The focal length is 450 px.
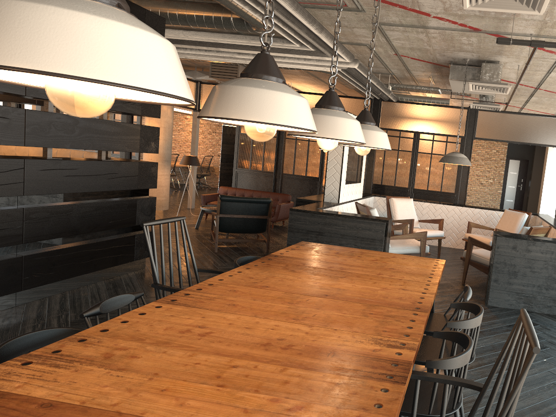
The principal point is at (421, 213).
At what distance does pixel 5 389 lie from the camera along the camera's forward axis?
1.18 metres

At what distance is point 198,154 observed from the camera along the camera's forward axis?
14856 millimetres

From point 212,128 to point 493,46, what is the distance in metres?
11.8

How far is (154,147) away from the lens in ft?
16.2

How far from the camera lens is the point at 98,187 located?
4.25 metres

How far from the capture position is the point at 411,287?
2.59m

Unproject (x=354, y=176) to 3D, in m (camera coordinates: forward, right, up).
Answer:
(7.10, -1.05, 0.57)

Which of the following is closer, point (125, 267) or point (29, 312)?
point (29, 312)

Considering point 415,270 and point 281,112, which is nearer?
point 281,112

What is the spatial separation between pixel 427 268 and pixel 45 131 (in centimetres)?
331

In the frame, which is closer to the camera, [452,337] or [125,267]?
[452,337]

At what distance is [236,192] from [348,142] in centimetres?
752

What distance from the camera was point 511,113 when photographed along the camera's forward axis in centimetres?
893

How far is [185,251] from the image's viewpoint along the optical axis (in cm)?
271

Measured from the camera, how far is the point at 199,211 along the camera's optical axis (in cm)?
960

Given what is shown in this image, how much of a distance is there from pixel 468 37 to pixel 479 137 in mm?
3636

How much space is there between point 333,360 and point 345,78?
6.32 m

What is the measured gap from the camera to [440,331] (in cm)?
219

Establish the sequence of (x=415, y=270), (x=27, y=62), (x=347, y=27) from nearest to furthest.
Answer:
(x=27, y=62), (x=415, y=270), (x=347, y=27)

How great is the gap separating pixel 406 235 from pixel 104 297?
3229mm

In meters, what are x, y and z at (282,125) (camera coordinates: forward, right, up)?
(1.31, -0.40, 0.25)

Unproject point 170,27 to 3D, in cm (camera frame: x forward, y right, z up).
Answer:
(670, -373, 275)

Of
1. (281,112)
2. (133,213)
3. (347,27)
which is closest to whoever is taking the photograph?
(281,112)
